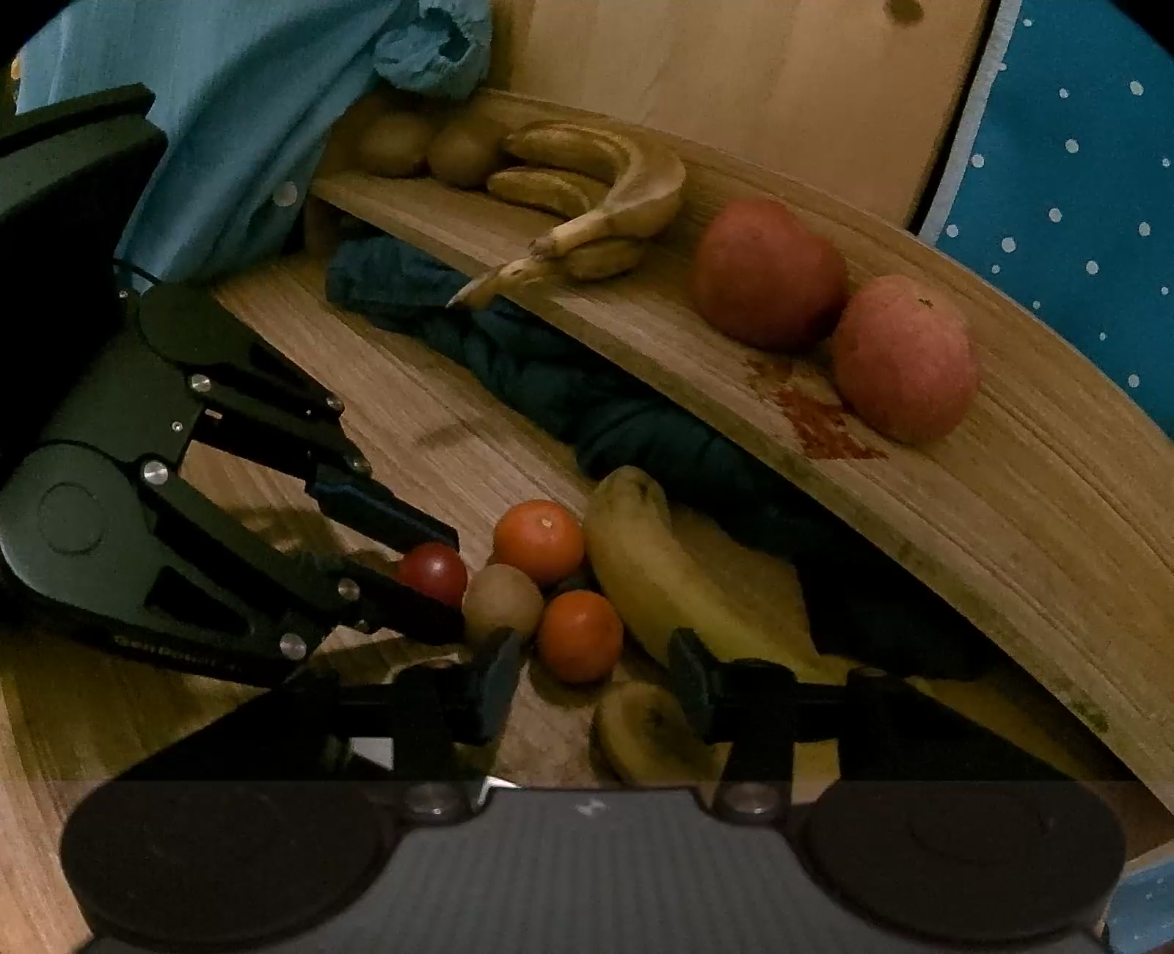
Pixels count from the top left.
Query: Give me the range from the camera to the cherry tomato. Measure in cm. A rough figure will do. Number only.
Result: 17
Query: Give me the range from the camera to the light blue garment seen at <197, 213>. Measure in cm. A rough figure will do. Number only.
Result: 25
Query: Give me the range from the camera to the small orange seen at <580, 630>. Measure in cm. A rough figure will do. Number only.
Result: 17
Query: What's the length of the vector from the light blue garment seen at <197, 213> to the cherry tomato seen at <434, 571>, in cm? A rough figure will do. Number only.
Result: 32
